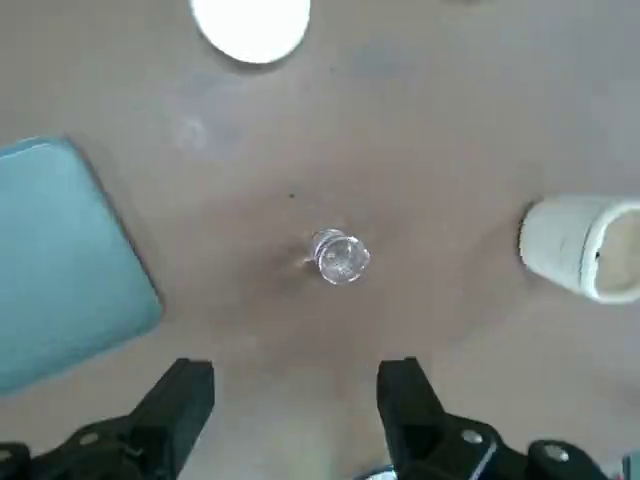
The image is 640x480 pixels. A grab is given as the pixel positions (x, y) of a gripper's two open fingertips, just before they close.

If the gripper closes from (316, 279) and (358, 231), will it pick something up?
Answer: Yes

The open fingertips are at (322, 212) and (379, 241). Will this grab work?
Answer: No

